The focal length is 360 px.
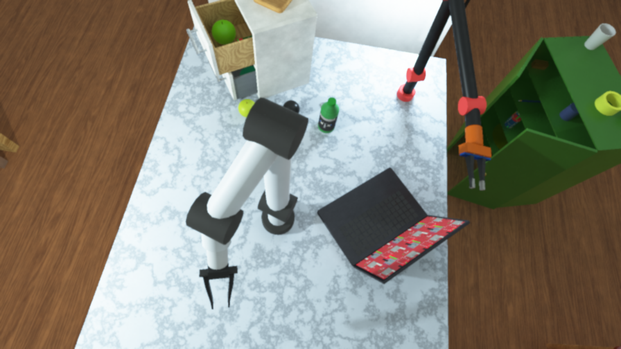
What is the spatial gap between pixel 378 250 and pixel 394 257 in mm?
110

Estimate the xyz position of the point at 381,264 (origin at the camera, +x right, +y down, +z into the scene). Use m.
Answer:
(0.214, 0.270, 1.076)

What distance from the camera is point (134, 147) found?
2243 mm

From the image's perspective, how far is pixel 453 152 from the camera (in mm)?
2410

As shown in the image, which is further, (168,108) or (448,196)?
(448,196)

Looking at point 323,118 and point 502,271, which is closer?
point 323,118

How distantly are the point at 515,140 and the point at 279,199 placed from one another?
4.071ft

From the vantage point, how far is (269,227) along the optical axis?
1171 mm

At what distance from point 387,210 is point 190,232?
26.53 inches

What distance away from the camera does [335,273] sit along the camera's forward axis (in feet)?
3.821

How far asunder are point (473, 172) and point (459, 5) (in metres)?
0.483

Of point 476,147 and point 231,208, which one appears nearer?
point 231,208

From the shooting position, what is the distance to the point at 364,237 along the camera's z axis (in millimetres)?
1206

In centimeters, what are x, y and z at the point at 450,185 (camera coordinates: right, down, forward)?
(90.9, 7.0, 231.3)

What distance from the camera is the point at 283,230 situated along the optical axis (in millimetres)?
1171

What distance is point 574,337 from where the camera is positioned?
2.002m

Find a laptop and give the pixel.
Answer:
(385, 226)

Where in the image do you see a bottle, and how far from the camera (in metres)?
(328, 115), 1.259 metres

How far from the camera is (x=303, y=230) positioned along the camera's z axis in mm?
1212
